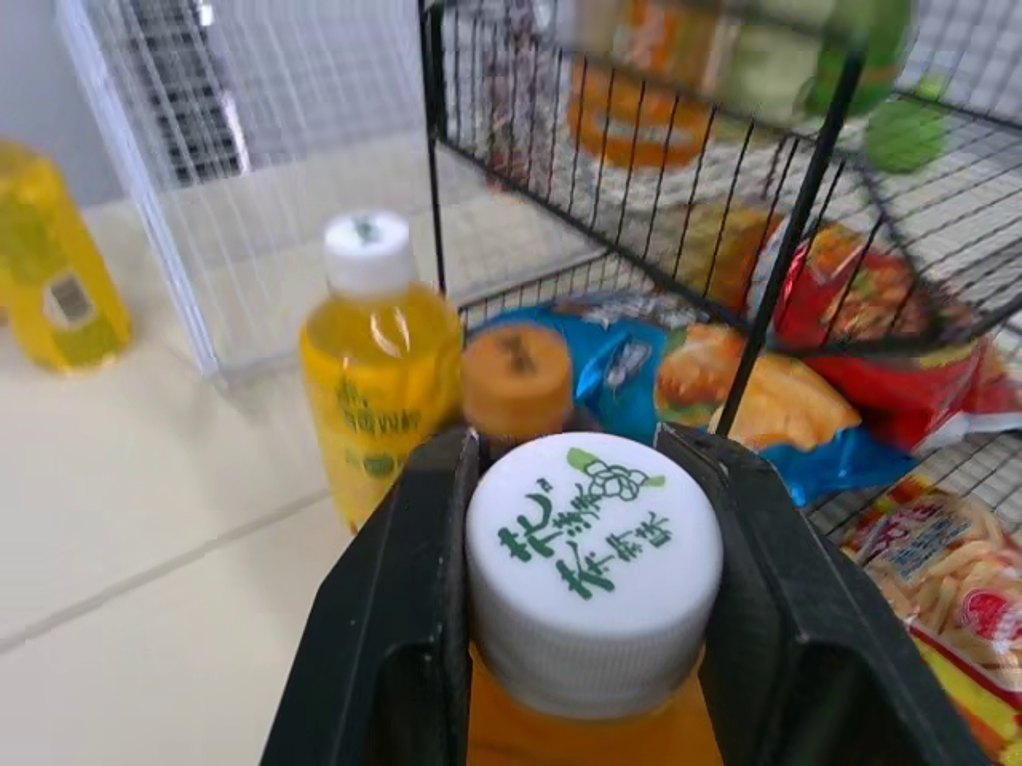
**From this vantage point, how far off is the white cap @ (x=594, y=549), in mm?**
approximately 71mm

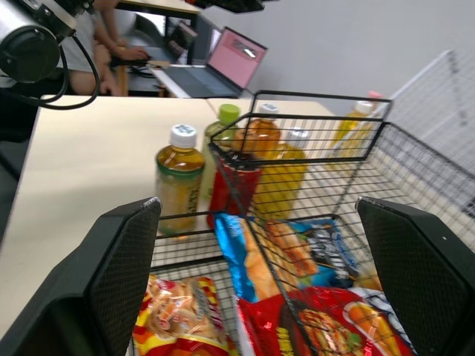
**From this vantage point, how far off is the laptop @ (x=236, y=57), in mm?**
approximately 1261mm

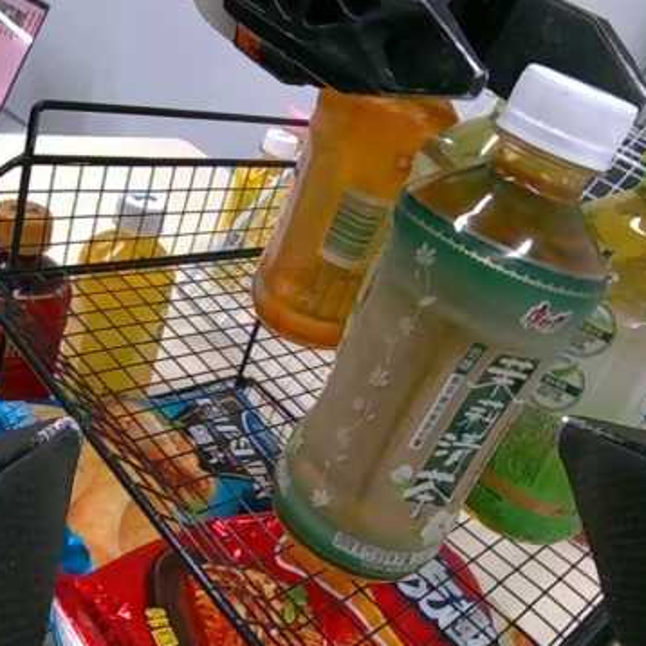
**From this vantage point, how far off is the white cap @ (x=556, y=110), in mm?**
approximately 154mm

